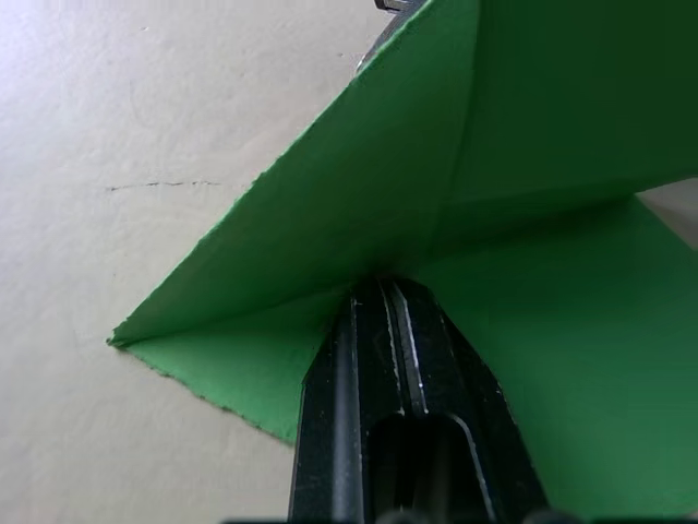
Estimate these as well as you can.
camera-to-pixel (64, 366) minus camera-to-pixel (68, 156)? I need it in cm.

Roughly -3.4 centimetres

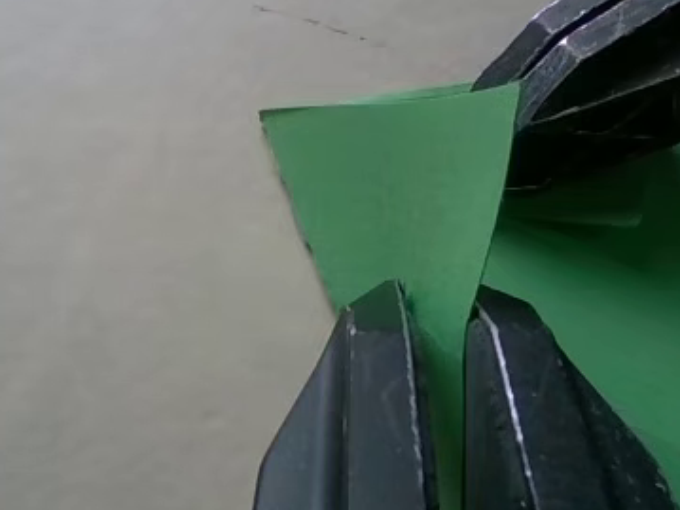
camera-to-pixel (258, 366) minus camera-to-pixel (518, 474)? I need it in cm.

Roughly 5.2 centimetres

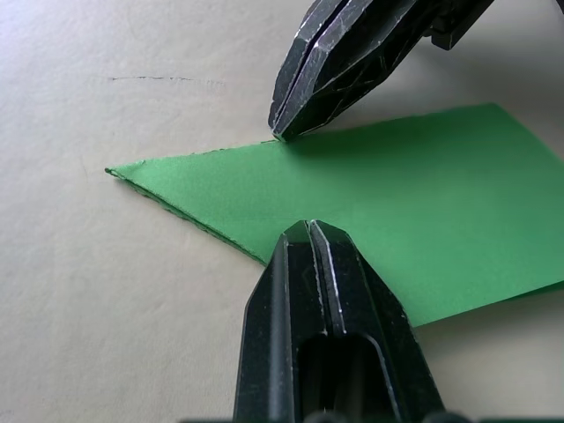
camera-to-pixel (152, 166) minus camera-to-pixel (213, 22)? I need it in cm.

Roughly -4.3 centimetres

